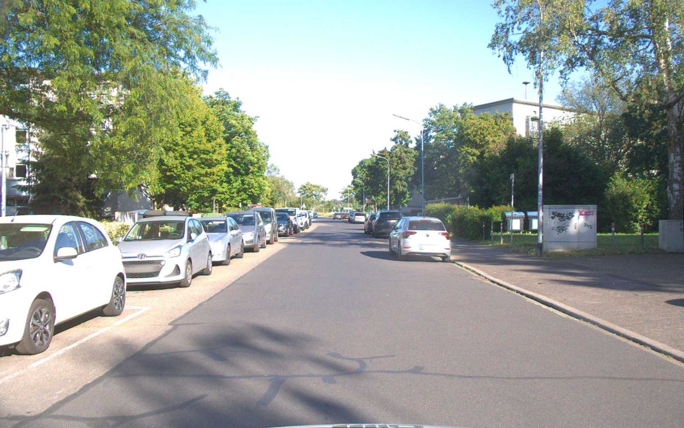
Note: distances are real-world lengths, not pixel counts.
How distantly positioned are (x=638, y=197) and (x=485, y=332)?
89.9 ft

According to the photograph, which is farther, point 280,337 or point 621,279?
point 621,279

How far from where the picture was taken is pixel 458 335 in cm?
736

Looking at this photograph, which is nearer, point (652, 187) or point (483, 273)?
point (483, 273)

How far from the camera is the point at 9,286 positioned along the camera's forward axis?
6.34 meters

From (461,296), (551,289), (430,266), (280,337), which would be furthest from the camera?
(430,266)

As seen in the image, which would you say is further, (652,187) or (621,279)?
(652,187)

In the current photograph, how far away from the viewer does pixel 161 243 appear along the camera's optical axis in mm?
12208

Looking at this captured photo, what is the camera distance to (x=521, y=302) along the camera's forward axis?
10430mm

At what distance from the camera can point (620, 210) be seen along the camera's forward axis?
3236 centimetres

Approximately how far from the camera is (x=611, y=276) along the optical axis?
13.6 metres

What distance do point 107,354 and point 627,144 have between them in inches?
2562

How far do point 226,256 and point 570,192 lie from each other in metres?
27.9

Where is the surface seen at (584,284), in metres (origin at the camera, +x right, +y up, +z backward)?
(5.18, -1.53, -12.59)

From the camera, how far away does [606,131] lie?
75.8 metres

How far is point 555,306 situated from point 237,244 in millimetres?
11296

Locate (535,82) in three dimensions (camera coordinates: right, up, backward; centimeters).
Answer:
(586, 381, -1794)

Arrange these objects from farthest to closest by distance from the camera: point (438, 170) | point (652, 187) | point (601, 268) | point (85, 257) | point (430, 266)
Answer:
point (438, 170), point (652, 187), point (430, 266), point (601, 268), point (85, 257)

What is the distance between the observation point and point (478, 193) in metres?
45.9

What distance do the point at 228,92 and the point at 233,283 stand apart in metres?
39.1

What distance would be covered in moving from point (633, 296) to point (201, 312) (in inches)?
311

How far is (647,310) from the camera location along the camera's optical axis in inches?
371

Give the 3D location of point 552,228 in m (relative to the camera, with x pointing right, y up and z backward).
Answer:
(7.11, -0.59, -19.94)
